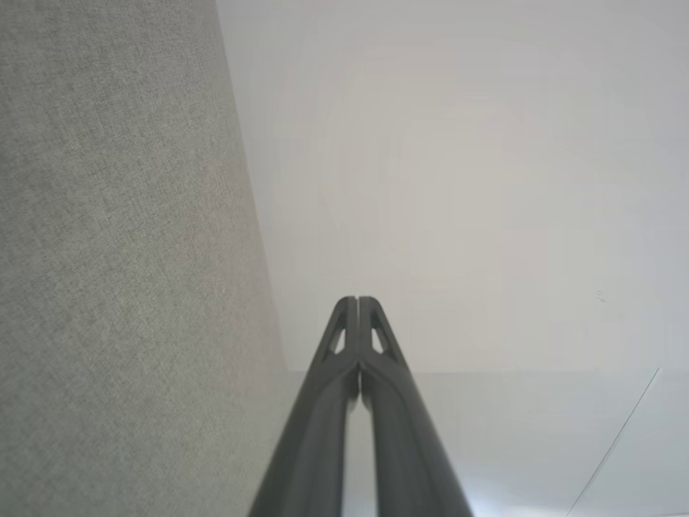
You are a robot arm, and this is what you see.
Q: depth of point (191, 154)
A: Maybe 26.0 cm.
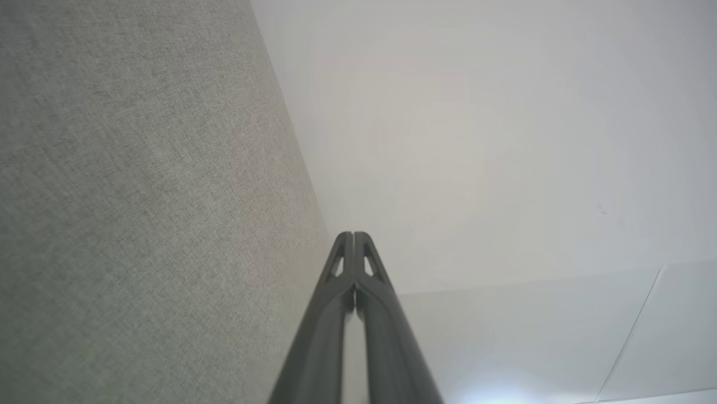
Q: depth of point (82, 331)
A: Maybe 11.5 cm.
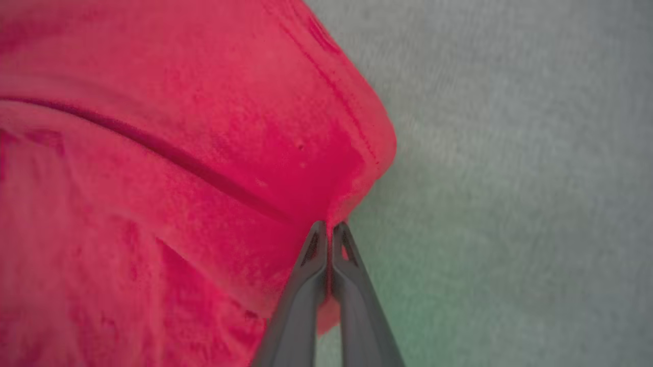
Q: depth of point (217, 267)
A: Maybe 11.4 cm.
